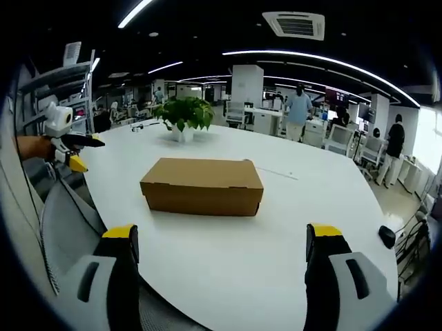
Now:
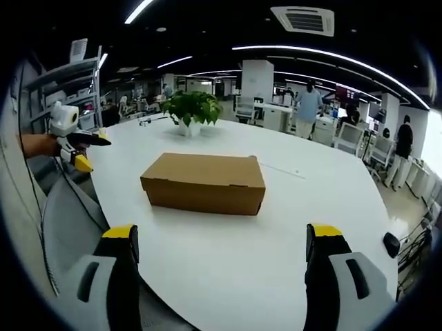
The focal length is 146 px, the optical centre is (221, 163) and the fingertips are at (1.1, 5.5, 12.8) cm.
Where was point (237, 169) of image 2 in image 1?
[234, 172]
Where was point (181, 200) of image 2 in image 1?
[181, 203]
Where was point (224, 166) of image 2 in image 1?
[222, 169]
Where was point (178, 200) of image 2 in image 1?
[178, 203]
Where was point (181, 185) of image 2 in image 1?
[181, 189]
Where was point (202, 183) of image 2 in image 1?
[203, 186]
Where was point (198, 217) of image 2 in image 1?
[198, 220]
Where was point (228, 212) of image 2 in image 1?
[227, 214]
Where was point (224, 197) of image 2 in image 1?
[223, 199]
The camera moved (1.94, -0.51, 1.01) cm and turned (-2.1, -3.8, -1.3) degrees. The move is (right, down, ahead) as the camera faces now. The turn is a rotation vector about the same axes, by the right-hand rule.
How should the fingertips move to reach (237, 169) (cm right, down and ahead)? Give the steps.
Match in image 1: (234, 172)
Lens distortion: small
With the camera's turn undone = (234, 172) rotated by (2.1, 3.8, 1.3) degrees = (244, 167)
Parallax in x = 244 - 237 = 7 px, too small to triangulate
Depth by eye ≈ 37.0 cm
Right of the camera ≈ 3.9 cm
Down from the camera ≈ 1.6 cm
Offset = (right, down, depth) - fingertips = (3.9, 1.6, 37.0) - (1.1, 5.5, 12.8) = (2.8, -3.9, 24.2) cm
Between the fingers? no
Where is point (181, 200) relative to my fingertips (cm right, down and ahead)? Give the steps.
Match in image 1: (181, 203)
Lens distortion: too large to triangulate
Depth by eye ≈ 34.1 cm
Right of the camera ≈ -9.8 cm
Down from the camera ≈ 9.2 cm
Offset = (right, down, depth) - fingertips = (-9.8, 9.2, 34.1) - (1.1, 5.5, 12.8) = (-10.9, 3.7, 21.3) cm
Between the fingers? no
